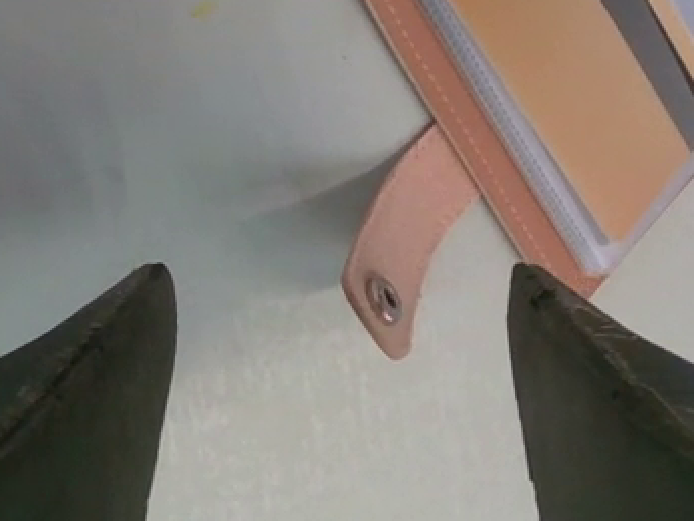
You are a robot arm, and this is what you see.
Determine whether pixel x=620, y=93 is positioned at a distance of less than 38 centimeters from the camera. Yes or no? yes
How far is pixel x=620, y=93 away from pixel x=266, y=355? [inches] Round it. 4 inches
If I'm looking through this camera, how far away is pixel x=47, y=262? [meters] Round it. 0.16 meters
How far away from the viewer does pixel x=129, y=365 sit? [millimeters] 116 millimeters
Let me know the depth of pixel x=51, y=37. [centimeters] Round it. 15 centimeters
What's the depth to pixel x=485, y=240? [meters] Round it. 0.21 meters
